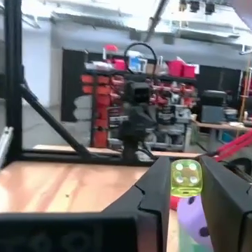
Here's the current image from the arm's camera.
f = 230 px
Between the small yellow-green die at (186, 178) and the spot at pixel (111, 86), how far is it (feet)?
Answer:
7.5 ft
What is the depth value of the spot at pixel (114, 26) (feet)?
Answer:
14.7 ft
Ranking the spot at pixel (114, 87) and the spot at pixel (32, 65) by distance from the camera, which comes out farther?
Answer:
the spot at pixel (32, 65)
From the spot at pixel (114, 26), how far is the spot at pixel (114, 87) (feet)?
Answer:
8.7 ft
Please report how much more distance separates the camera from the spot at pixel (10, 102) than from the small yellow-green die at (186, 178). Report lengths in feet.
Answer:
2.1 ft
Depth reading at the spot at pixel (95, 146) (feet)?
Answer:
8.5 ft
